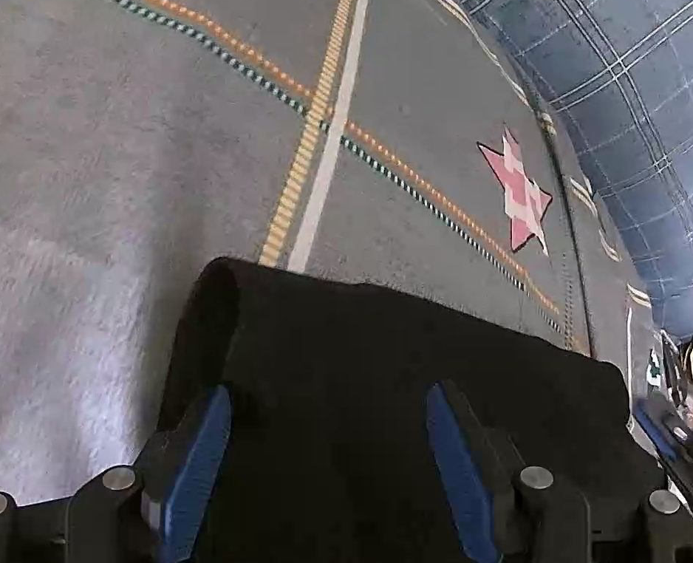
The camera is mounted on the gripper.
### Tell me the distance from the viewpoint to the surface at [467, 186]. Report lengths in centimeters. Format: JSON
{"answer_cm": 22.5}

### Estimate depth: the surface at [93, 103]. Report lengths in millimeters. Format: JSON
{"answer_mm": 109}

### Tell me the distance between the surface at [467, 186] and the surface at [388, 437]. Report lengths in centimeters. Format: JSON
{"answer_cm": 13.8}

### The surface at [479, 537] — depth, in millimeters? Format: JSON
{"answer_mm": 72}

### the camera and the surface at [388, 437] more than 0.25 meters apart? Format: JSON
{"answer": false}

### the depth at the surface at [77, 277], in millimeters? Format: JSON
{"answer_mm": 100}

